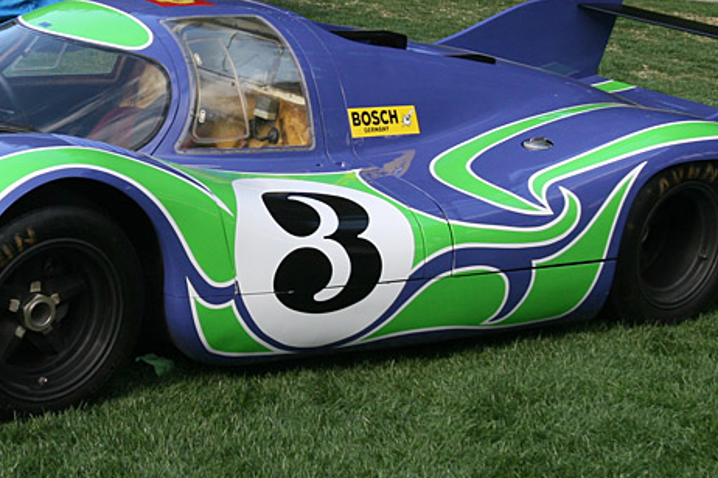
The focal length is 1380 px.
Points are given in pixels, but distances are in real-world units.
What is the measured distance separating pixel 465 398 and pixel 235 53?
148cm

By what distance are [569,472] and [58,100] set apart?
2109 millimetres

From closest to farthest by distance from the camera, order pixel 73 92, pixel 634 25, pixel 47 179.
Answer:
pixel 47 179 → pixel 73 92 → pixel 634 25

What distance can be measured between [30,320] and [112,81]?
1.08m

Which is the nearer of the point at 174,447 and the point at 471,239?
the point at 174,447

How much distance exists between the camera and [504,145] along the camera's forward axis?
5.51 meters

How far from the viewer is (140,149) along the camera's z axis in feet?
15.2

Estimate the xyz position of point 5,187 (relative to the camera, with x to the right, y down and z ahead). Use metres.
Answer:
(-1.03, -0.15, 3.97)

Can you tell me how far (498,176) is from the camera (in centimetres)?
534

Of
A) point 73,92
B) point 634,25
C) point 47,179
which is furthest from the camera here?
point 634,25

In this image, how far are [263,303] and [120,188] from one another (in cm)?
65

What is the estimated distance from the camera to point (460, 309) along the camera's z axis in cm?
500

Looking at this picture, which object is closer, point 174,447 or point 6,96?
point 174,447

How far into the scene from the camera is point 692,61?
1116 cm

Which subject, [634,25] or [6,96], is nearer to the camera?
[6,96]

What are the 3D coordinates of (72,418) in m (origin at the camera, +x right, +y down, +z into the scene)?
(-0.86, 0.54, 4.13)

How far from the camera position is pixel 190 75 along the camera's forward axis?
483 cm

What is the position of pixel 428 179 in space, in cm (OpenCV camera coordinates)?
(25, -22, 518)

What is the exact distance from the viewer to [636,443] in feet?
14.5

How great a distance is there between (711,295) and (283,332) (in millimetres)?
1981

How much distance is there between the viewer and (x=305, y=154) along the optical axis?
4970mm

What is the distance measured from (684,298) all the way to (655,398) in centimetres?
97

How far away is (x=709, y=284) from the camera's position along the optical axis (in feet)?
18.7
